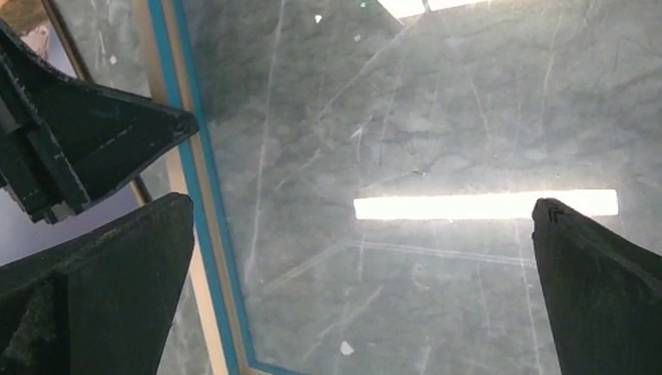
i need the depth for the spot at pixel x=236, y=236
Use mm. I'd estimate 380 millimetres.
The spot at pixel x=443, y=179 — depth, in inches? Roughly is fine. I'd say 11 inches.
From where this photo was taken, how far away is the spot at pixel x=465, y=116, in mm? It's 256 millimetres away.
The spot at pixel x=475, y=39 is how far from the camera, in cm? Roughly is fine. That's 24 centimetres.
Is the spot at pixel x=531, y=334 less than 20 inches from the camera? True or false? true
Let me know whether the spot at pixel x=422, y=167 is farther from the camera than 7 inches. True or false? true
